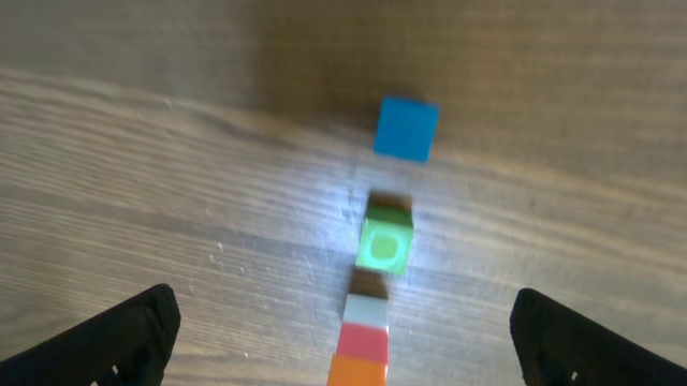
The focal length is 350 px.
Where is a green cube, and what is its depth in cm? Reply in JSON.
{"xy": [388, 225], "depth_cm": 17.6}
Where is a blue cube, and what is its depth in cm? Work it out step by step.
Position in the image: (409, 117)
Edge pixels: (401, 158), (412, 101)
Span in pixels = sqrt((412 - 401)**2 + (158 - 101)**2) = 58 px
Actual span ~ 2.6 cm
Depth = focal length * actual span / span in pixels = 350 * 2.6 / 58 = 15.7 cm
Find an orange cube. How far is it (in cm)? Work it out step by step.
Position in the image: (349, 366)
Edge pixels: (331, 370), (385, 370)
Span in pixels = 385 - 331 = 54 px
Actual span ~ 2.6 cm
Depth = focal length * actual span / span in pixels = 350 * 2.6 / 54 = 16.9 cm
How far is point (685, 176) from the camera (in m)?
0.179
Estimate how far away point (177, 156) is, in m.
0.206
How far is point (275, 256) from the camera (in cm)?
21.6
